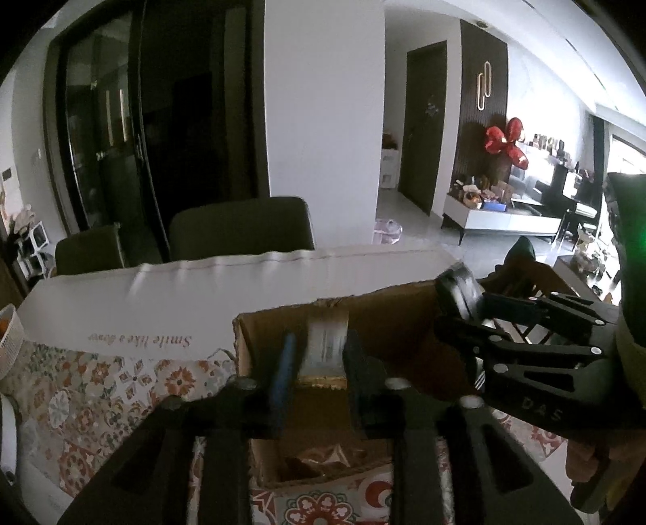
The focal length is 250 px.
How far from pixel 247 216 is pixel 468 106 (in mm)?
2361

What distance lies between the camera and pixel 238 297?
45.1cm

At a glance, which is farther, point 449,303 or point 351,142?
point 351,142

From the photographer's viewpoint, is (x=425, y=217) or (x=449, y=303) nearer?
(x=449, y=303)

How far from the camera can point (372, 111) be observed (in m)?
1.04

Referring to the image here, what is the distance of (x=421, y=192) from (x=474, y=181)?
804 millimetres

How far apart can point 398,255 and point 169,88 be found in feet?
4.72

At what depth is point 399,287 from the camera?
24.2 centimetres

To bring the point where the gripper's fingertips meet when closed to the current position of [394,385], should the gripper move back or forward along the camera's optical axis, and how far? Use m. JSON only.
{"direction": "back", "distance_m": 0.054}

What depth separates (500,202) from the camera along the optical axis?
188.8cm

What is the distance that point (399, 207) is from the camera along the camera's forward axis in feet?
9.19

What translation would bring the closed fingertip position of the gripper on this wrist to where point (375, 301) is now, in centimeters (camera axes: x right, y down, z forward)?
(5.4, -0.9, 10.5)

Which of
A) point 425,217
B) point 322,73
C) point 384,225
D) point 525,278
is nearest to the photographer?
point 525,278

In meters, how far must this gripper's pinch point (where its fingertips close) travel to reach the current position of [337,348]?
0.02

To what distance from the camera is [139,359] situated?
1.044 feet

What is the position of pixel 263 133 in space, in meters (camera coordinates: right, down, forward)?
(-0.269, -0.675, 1.033)

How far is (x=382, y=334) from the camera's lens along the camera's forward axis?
0.27 meters

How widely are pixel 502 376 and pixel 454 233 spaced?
2.62 metres

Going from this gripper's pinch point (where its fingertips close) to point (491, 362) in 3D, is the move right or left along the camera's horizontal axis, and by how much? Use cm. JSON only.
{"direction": "right", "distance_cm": 7.9}

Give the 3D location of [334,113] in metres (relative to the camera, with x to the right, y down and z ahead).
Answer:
(0.070, -0.786, 1.028)

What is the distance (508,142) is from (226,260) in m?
2.71

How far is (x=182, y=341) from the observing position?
0.36m

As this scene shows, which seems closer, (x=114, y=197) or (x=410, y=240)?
(x=114, y=197)

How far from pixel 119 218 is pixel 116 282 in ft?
3.82

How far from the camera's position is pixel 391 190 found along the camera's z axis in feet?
10.94

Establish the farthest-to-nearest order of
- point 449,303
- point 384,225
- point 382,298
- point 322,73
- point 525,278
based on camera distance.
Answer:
1. point 384,225
2. point 322,73
3. point 525,278
4. point 382,298
5. point 449,303

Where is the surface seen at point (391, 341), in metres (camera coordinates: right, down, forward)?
(0.087, 0.081, 0.285)
